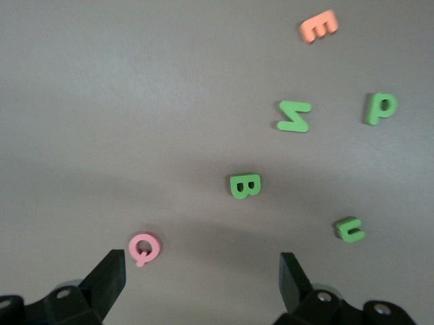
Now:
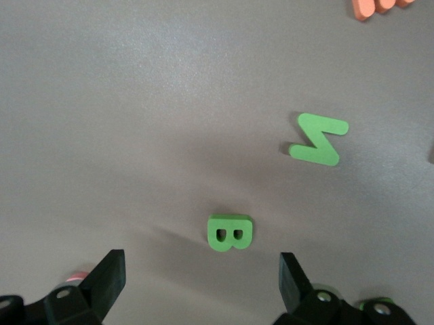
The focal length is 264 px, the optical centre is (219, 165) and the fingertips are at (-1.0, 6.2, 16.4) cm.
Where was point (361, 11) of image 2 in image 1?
[307, 38]
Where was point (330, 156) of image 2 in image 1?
[303, 126]
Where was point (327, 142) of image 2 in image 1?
[299, 117]
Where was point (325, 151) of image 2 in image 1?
[299, 123]
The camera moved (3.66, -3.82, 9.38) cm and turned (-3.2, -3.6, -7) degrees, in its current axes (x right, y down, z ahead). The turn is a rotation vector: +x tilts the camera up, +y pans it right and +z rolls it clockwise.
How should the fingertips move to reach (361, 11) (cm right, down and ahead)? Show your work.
Same point in image 1: (307, 38)
Lens distortion: small
With the camera's turn undone = (307, 38) rotated by (3.2, 3.6, 7) degrees = (345, 29)
Parallax in y = 29 - 11 = 18 px
Pixels from centre = 29 - 165 = -136 px
Depth = (focal length * move down - pixels from centre * move ahead) / parallax = (264 * (-3.82) - (-136) * 9.38) / 18 = (-1008.48 - (-1275.68)) / 18 = 267.2 / 18 = 14.8 cm
Right of the camera: about 8.1 cm
Down from the camera: about -8.8 cm
Offset = (right, down, depth) - fingertips = (8.1, -8.8, 14.8) - (-1.0, 6.2, 16.4) = (9.1, -15.0, -1.6) cm
If I closed now, would that point be between the fingertips? no
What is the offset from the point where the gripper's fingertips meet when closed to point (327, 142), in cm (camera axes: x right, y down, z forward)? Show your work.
Same point in image 1: (299, 117)
Lens distortion: small
With the camera's turn undone = (299, 117) rotated by (3.2, 3.6, 7) degrees = (325, 112)
Parallax in y = 112 - 142 = -30 px
Pixels from centre = 112 - 165 = -53 px
Depth = (focal length * move down - pixels from centre * move ahead) / parallax = (264 * (-3.82) - (-53) * 9.38) / (-30) = (-1008.48 - (-497.14)) / (-30) = -511.34 / (-30) = 17.0 cm
Right of the camera = (x - centre x) * depth / focal length = (327 - 219) * 17.0 / 264 = 7.0 cm
Down from the camera = (y - centre y) * depth / focal length = (142 - 165) * 17.0 / 264 = -1.5 cm
Offset = (right, down, depth) - fingertips = (7.0, -1.5, 17.0) - (-1.0, 6.2, 16.4) = (8.0, -7.7, 0.6) cm
If I closed now, would that point be between the fingertips? no
